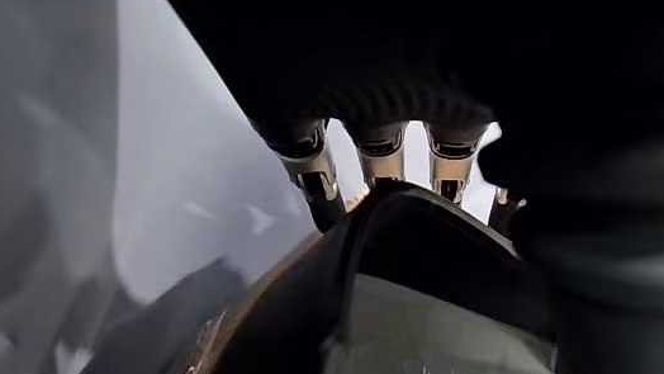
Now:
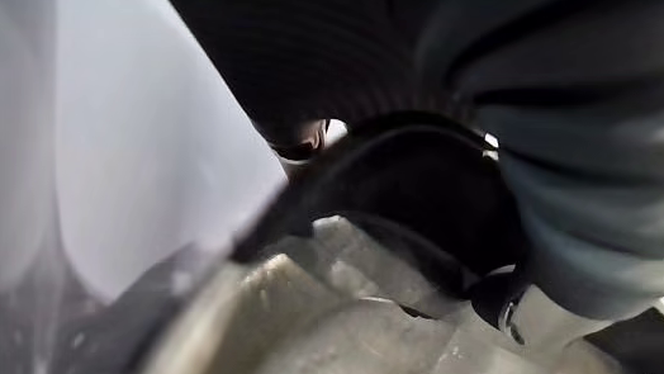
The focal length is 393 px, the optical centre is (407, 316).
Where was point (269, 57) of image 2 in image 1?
on the gripper
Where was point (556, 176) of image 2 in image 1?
on the gripper
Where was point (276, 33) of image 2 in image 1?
on the gripper
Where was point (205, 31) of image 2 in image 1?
on the gripper
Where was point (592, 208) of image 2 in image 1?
on the gripper
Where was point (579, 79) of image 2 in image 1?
on the gripper
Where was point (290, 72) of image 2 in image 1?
on the gripper
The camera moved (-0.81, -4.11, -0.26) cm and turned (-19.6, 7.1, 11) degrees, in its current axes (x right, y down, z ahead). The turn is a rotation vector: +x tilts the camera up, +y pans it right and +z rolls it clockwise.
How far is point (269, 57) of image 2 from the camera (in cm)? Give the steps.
In image 1: it moves with the camera, so can't triangulate
Depth ≈ 6.8 cm
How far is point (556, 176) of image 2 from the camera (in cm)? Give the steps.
In image 1: it moves with the camera, so can't triangulate
Depth ≈ 6.2 cm
